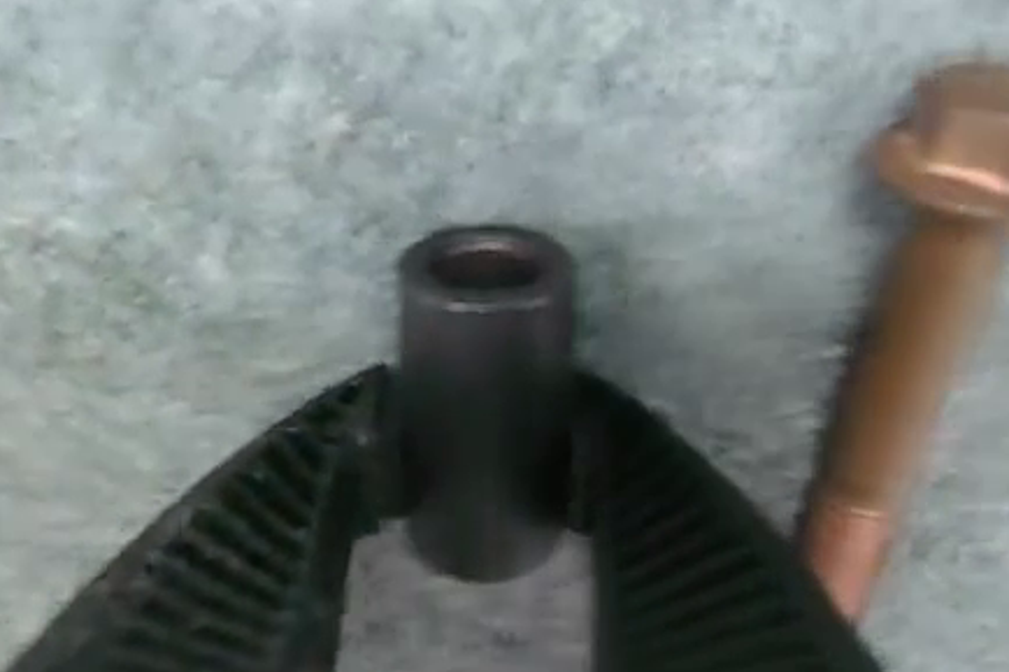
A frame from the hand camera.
The picture puts the copper flanged bolt at a depth of 11 centimeters.
From the image, the width of the short black sleeve is estimated at 2 centimeters.
The distance separating the copper flanged bolt @ (931, 331) and the short black sleeve @ (482, 336) is roughly 5 centimeters.
